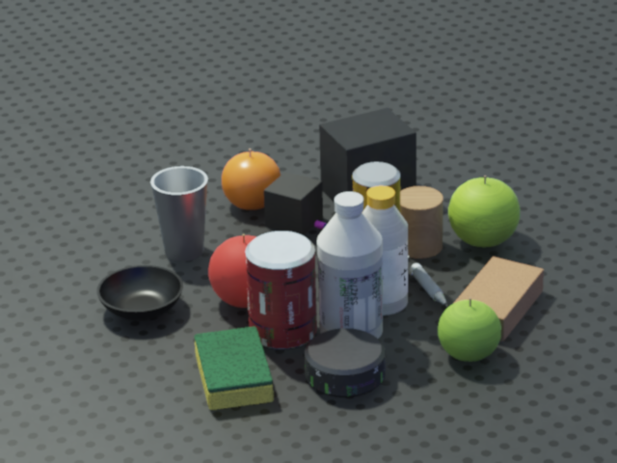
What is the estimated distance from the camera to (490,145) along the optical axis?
2434mm

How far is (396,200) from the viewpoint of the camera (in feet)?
6.91

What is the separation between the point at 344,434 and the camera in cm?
191.6

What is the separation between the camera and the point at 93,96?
2.58 m

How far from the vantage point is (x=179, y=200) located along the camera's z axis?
84.93 inches

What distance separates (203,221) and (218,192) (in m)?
0.15

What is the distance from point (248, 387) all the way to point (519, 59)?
88.0 centimetres

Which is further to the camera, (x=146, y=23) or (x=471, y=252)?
(x=146, y=23)

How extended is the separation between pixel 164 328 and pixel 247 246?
14.4 centimetres

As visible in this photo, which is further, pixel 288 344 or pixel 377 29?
pixel 377 29

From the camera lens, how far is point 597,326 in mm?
2070

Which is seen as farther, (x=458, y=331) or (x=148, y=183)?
(x=148, y=183)

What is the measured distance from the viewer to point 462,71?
8.589 feet

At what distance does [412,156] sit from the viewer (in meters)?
2.29

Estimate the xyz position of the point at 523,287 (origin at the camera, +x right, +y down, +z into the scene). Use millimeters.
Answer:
(237, 62, 2085)

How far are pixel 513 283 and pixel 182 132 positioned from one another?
58.4 cm

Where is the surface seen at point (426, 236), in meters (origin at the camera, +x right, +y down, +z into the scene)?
(0.136, 0.006, 2.186)
